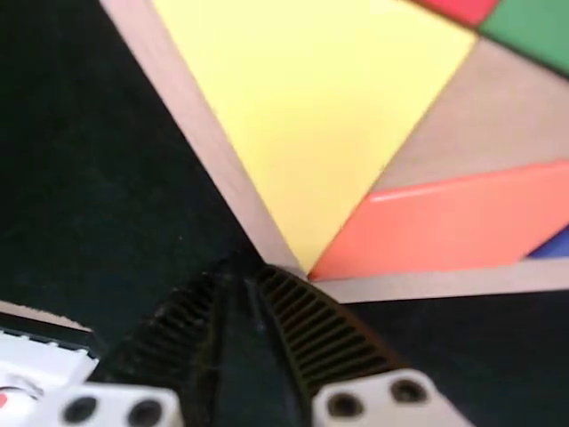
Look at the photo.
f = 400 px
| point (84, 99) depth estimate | 0.10 metres. |
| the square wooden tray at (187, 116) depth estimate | 0.09 metres. |
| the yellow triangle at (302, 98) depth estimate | 0.08 metres. |
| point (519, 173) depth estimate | 0.08 metres. |
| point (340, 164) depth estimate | 0.09 metres. |
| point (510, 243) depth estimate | 0.09 metres. |
